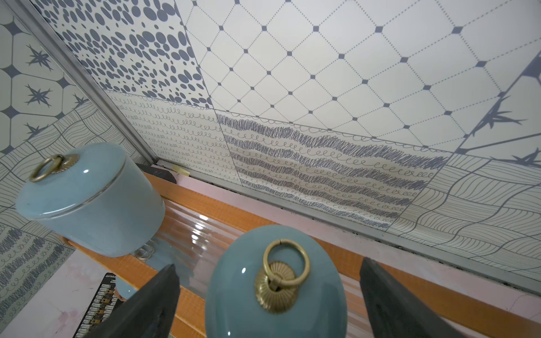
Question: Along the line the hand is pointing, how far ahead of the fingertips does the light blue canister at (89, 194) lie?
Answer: 0.059 metres

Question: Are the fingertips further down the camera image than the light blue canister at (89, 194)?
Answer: Yes

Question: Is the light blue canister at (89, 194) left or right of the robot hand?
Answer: Left

